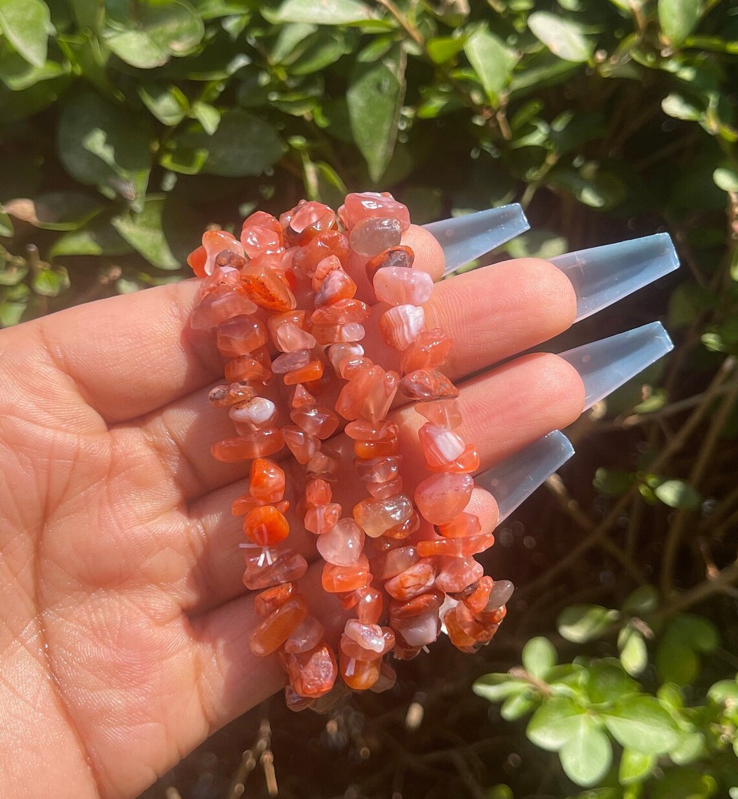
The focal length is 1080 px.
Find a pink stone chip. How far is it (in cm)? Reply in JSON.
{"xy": [373, 208], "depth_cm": 18.7}
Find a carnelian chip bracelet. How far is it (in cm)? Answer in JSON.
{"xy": [315, 367], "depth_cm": 18.5}
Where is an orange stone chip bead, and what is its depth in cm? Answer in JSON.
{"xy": [273, 569], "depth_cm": 18.5}
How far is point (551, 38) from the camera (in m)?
0.187
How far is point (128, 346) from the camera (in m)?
0.188
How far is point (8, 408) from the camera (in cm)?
18.6
